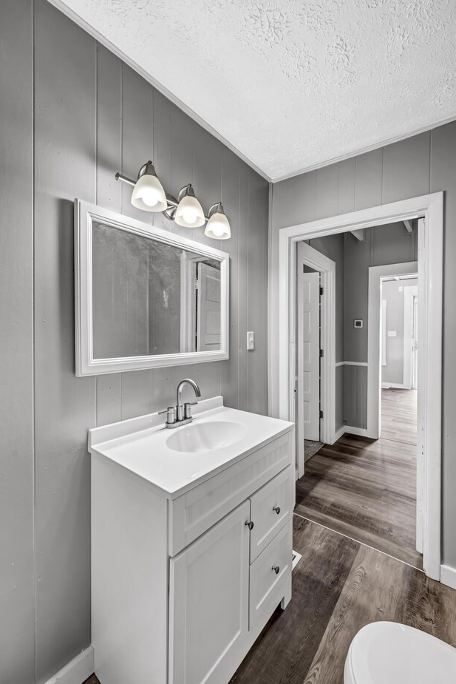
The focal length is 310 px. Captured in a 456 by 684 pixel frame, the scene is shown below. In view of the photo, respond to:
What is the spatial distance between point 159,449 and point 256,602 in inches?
28.8

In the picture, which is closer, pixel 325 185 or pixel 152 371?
pixel 152 371

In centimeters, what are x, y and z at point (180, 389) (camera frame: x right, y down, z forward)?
(-22, 22, 142)

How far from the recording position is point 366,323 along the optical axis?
3664 millimetres

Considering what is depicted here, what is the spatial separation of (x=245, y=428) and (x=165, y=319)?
24.6 inches

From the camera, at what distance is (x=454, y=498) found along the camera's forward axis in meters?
1.59

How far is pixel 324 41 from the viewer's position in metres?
1.15

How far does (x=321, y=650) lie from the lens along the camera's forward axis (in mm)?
1272

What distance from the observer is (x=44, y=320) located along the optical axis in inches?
40.6

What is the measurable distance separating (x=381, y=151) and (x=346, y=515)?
2369mm

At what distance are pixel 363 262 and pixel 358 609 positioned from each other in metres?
3.28

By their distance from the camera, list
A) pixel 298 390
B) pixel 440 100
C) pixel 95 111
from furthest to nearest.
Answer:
pixel 298 390 > pixel 440 100 > pixel 95 111

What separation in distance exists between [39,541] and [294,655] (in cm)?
110

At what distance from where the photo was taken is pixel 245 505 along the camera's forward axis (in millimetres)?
1147

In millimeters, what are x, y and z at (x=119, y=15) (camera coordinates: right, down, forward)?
(-381, -1146, 1065)

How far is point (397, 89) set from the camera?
4.55 feet

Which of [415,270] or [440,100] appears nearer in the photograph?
[440,100]

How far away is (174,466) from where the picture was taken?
1003 millimetres

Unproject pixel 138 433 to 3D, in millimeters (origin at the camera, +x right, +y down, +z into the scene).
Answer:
(-371, 380, 1279)

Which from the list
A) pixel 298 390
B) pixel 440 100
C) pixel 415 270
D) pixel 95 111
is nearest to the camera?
pixel 95 111

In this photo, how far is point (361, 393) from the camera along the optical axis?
3.70 metres

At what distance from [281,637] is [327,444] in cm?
232

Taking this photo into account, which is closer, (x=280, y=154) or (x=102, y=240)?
(x=102, y=240)
